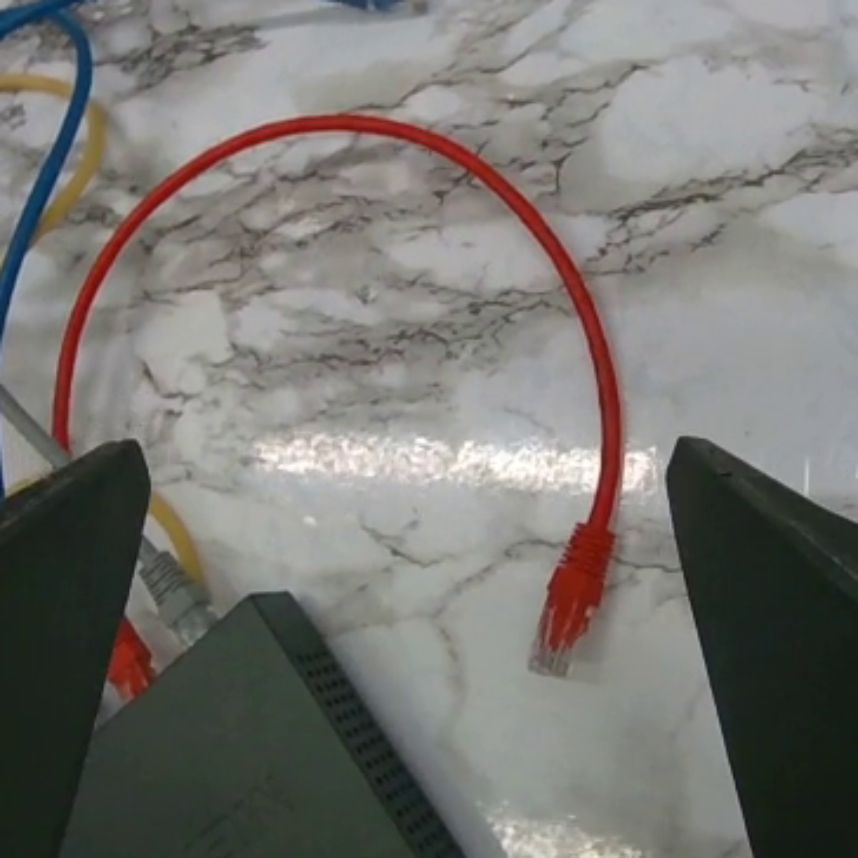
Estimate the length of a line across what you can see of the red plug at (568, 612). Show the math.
Actual span ≈ 4.3 cm
Opposite edges: (548, 673), (597, 526)
Span in pixels = √((597 - 548)² + (673 - 526)²) = 155 px
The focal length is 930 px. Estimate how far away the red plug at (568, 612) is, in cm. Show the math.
Distance = focal length · actual span / span in pixels = 930 · 4.3 / 155 = 25.8 cm
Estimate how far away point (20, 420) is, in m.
0.308
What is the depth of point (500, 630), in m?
0.273
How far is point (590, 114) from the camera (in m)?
0.303
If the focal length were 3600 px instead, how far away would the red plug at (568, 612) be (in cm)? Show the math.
Distance = focal length · actual span / span in pixels = 3600 · 4.3 / 155 = 99.9 cm
